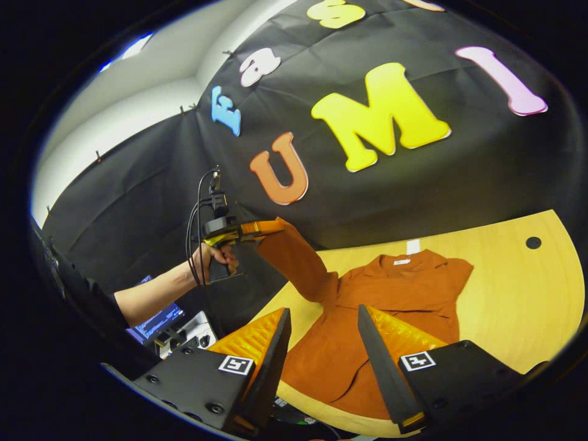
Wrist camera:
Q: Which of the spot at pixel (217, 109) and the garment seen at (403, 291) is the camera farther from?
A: Looks like the spot at pixel (217, 109).
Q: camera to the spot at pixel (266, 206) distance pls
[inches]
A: About 38.3 inches from the camera.
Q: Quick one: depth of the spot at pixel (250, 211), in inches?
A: Approximately 41.1 inches.
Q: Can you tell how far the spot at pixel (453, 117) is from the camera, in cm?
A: Depth: 33.5 centimeters.
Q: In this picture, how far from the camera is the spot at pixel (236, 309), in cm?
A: 127.3 centimeters from the camera.
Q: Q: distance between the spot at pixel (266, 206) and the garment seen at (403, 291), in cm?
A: Somewhere around 74.6 centimeters.
